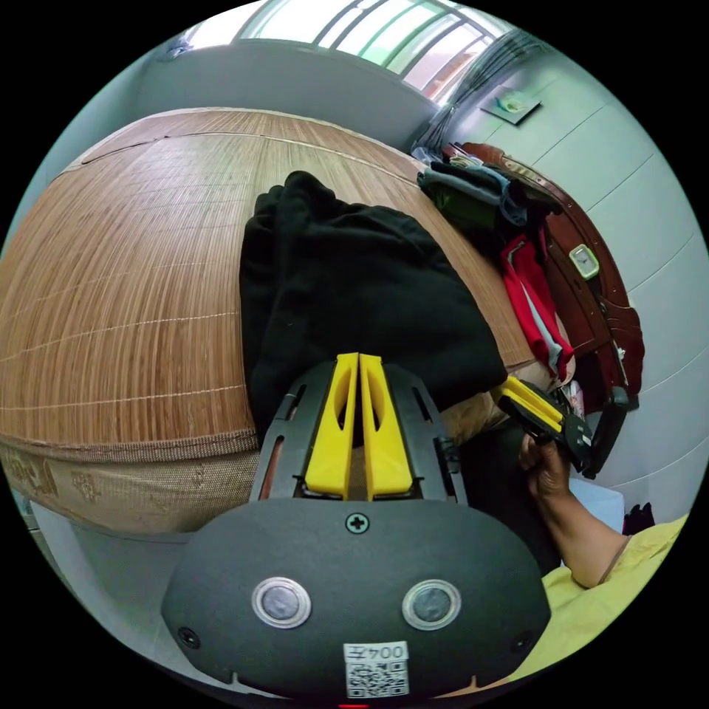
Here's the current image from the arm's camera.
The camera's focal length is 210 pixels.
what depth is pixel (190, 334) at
approximately 6.5 in
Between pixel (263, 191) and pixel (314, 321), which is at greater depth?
pixel (263, 191)
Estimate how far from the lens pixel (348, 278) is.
approximately 8.4 in
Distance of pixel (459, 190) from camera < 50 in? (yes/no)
yes
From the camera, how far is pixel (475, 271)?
approximately 22.0 in
